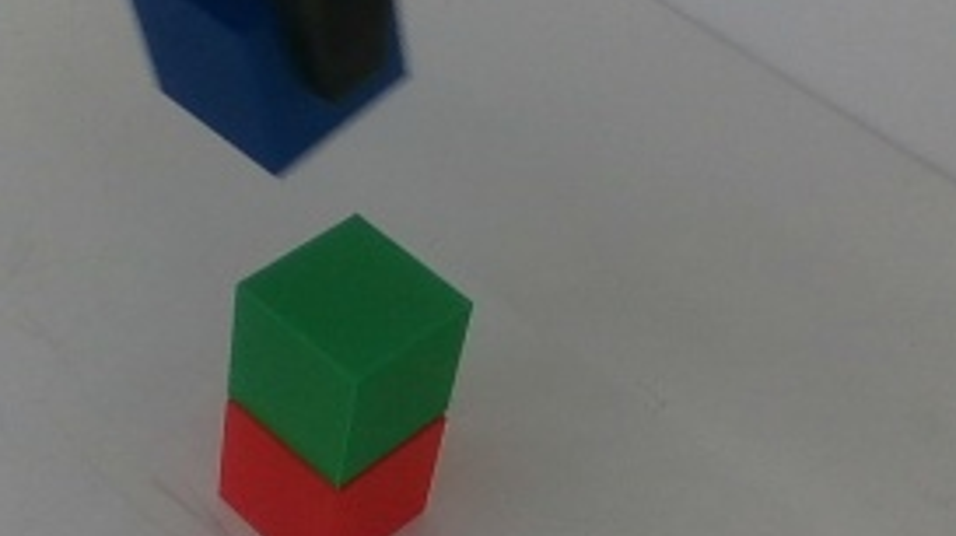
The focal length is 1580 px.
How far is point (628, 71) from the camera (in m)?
0.723
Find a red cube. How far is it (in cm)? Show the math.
Location: (323, 523)
Endpoints: (223, 491), (426, 505)
Size in the image = √((426 − 223)² + (505 − 491)²) = 203 px
Physical size ≈ 6.7 cm
Depth = focal length × physical size / size in the image = 1580 × 6.7 / 203 = 52.1 cm
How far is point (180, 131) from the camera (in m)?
0.651
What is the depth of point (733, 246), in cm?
65.1
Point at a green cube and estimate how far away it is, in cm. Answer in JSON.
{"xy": [344, 313], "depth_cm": 45.2}
